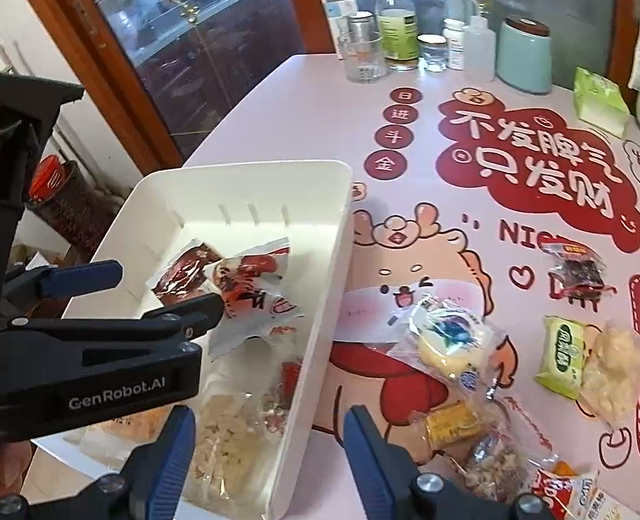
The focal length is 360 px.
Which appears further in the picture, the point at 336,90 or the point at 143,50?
the point at 143,50

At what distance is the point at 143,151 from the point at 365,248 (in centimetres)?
115.1

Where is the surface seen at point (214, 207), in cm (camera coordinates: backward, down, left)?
(-40.7, -6.4, 12.1)

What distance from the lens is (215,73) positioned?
3.039 feet

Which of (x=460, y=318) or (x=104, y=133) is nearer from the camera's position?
(x=460, y=318)

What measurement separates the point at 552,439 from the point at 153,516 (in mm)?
307

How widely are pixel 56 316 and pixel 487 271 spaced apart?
1.340m

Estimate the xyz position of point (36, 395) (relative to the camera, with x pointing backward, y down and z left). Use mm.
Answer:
(-69, 34, 76)

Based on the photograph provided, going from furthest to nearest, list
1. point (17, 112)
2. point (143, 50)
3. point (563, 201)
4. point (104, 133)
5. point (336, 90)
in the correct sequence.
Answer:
point (104, 133), point (143, 50), point (336, 90), point (563, 201), point (17, 112)

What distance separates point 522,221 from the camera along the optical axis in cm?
36.8

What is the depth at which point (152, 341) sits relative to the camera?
12.3cm

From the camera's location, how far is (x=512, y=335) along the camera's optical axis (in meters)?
0.292

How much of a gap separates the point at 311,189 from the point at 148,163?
113.3 cm

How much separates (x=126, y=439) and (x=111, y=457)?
0.032m

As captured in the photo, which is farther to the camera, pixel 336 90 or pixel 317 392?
pixel 336 90

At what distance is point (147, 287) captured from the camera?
15.08 inches

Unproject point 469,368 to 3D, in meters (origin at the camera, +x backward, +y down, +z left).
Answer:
(-0.242, 0.075, -0.114)

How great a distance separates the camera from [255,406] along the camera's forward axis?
26.2cm

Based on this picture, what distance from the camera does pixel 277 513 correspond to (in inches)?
7.35

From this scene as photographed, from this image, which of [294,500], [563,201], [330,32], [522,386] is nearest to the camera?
[294,500]

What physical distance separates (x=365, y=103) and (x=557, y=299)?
1.365 ft

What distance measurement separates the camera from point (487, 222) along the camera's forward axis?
0.372m

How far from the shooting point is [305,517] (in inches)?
8.87
